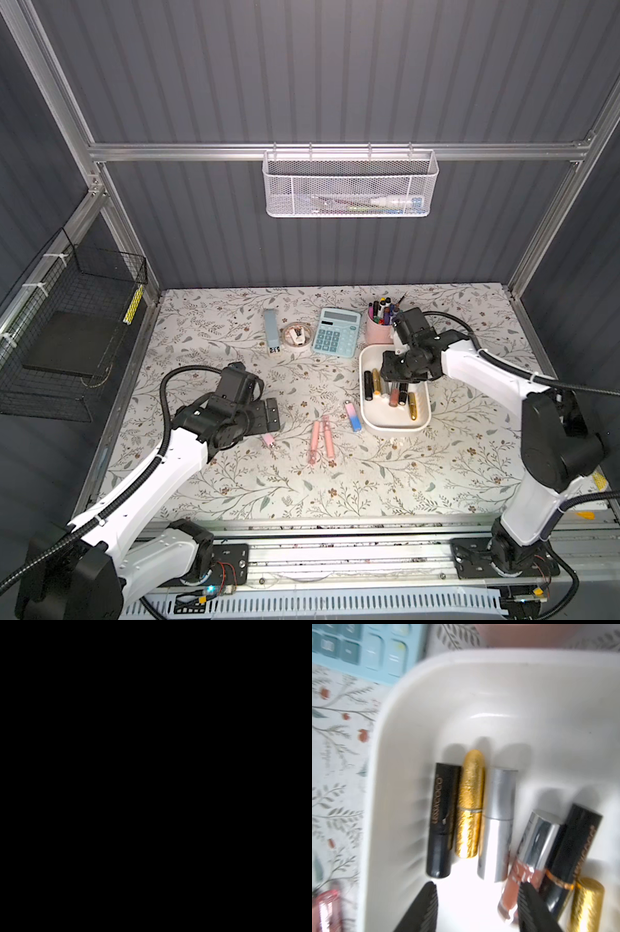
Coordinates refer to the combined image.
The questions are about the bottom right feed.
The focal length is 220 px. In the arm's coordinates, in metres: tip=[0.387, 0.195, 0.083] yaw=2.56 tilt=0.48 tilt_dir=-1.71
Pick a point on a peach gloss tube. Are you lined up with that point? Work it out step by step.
Peach gloss tube: pixel (529, 860)
Going straight down, the gripper lands at: (499, 849)
Gap right in the image ~ 0.020 m
Gap up in the image ~ -0.005 m
Image right, in the arm's axes = (cos(yaw), sin(yaw)) = (cos(2.56), sin(2.56)) = (-0.836, 0.549)
Image up, in the arm's axes = (-sin(yaw), cos(yaw)) = (-0.549, -0.836)
Move = gap right * image right + gap up * image up = 0.020 * (-0.836, 0.549) + (-0.005) * (-0.549, -0.836) = (-0.014, 0.015) m
New position = tip + move = (0.387, 0.195) + (-0.014, 0.015) = (0.373, 0.210) m
Distance to move = sqrt((-0.014)**2 + 0.015**2) = 0.021 m
Lined up (within 0.02 m)? 0.021 >= 0.02, so no
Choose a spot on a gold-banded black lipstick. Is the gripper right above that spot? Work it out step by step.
Gold-banded black lipstick: pixel (572, 850)
Going straight down, the gripper lands at: (499, 849)
Gap right in the image ~ 0.046 m
Gap up in the image ~ 0.004 m
Image right, in the arm's axes = (cos(yaw), sin(yaw)) = (cos(2.56), sin(2.56)) = (-0.836, 0.549)
Image up, in the arm's axes = (-sin(yaw), cos(yaw)) = (-0.549, -0.836)
Move = gap right * image right + gap up * image up = 0.046 * (-0.836, 0.549) + 0.004 * (-0.549, -0.836) = (-0.041, 0.022) m
New position = tip + move = (0.387, 0.195) + (-0.041, 0.022) = (0.346, 0.217) m
Distance to move = sqrt((-0.041)**2 + 0.022**2) = 0.047 m
Lined up (within 0.02 m)? 0.047 >= 0.02, so no
